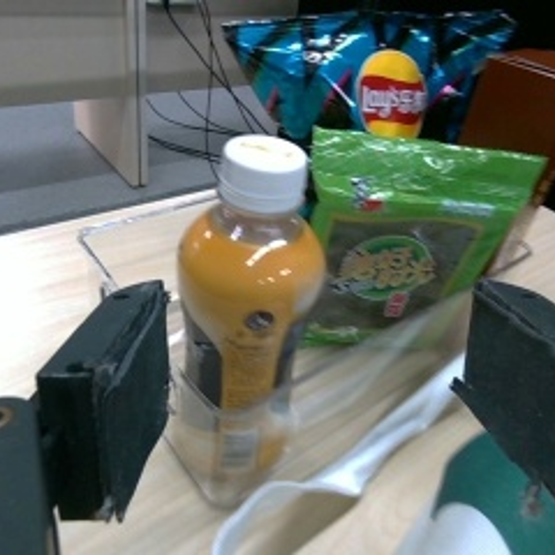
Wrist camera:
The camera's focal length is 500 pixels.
The real width of the white cap is roughly 30mm.
Weighing the green packet against the orange-juice bottle for camera distance, the nearer is the orange-juice bottle.
